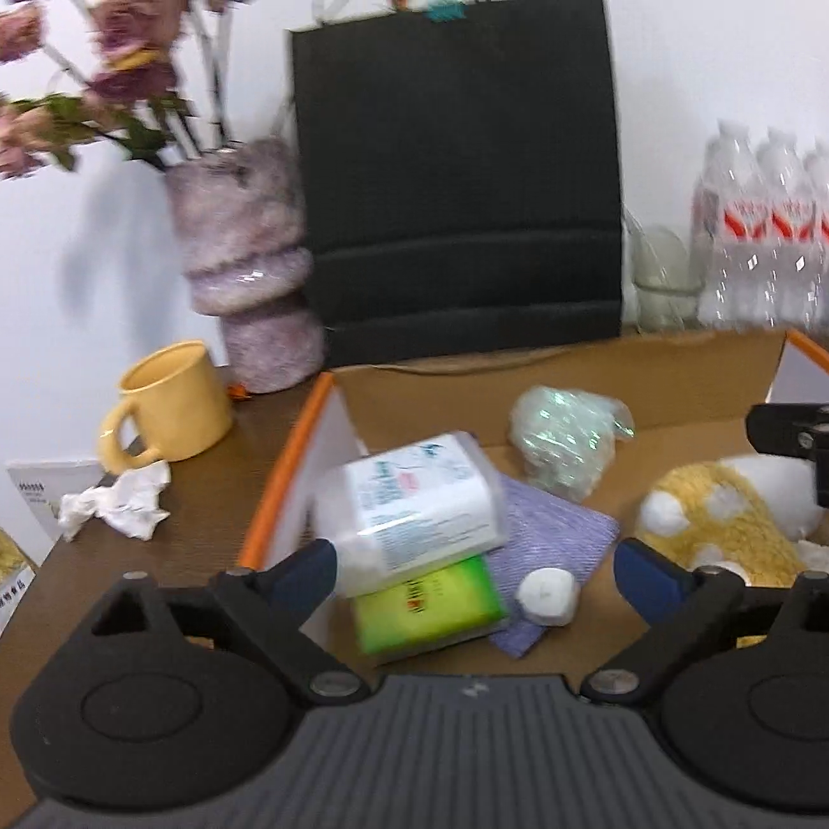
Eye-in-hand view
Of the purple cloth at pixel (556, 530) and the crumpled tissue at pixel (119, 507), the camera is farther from the crumpled tissue.
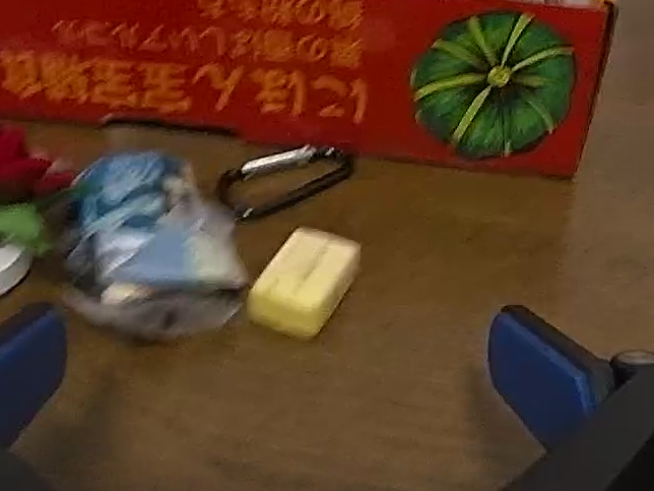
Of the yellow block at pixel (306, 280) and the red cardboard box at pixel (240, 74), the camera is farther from the red cardboard box.
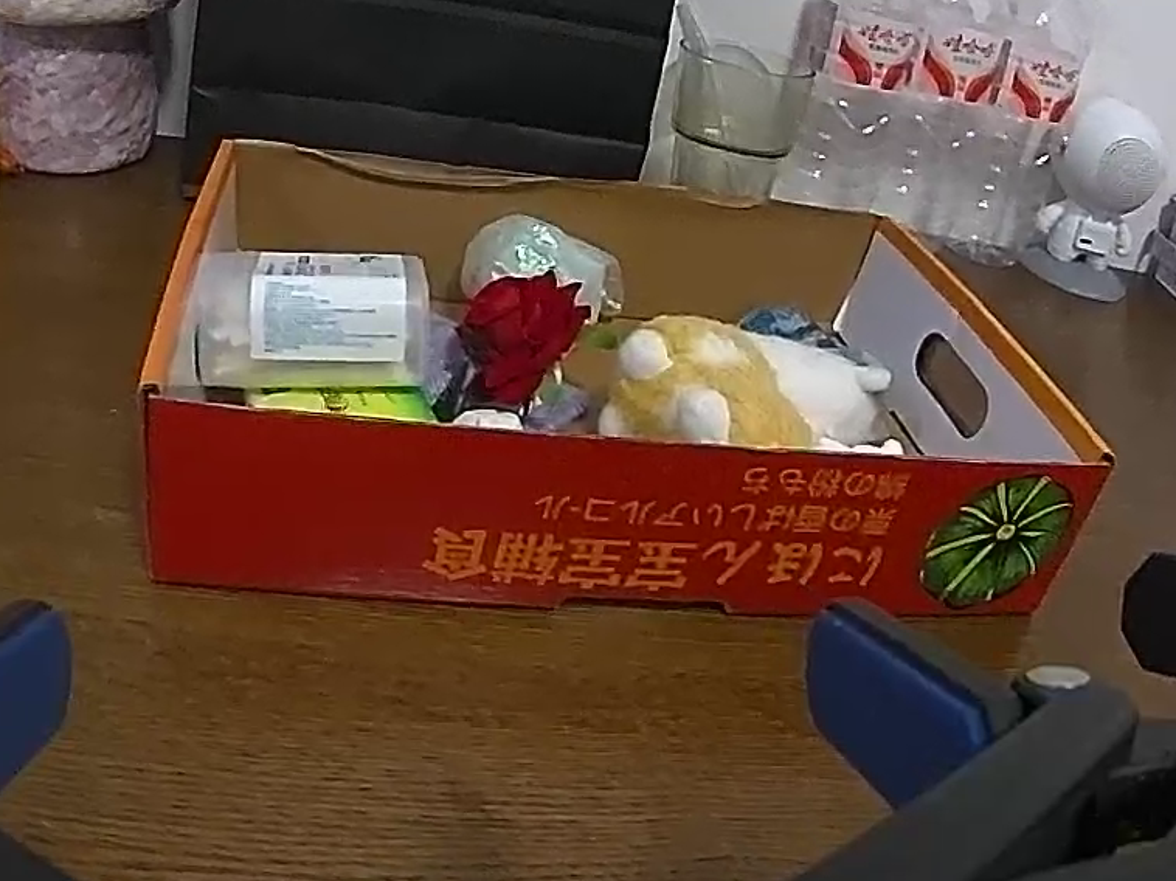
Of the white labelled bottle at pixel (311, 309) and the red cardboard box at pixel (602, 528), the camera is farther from the white labelled bottle.
